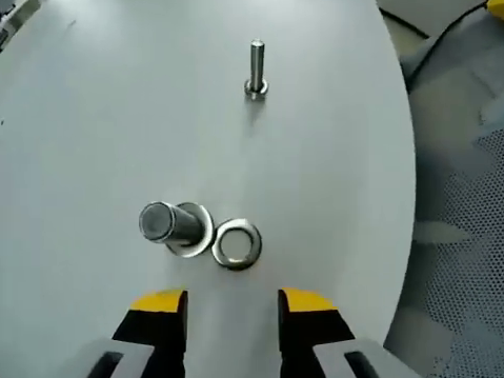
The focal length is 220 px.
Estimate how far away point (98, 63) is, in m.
0.22
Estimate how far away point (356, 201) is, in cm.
15.5
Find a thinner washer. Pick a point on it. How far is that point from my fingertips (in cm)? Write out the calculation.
Where the fingertips would meet: pixel (224, 277), depth: about 12.4 cm
Thinner washer: pixel (239, 224), depth: about 15.7 cm
Ahead = object depth - fingertip depth = 15.7 - 12.4 = 3.3 cm
Right of the fingertips: about 1.0 cm
Down from the fingertips: about -2.7 cm
Total distance = sqrt(ahead^2 + right^2 + down^2) = sqrt(3.3^2 + 1.0^2 + (-2.7)^2) = 4.4 cm
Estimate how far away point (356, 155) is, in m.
0.16
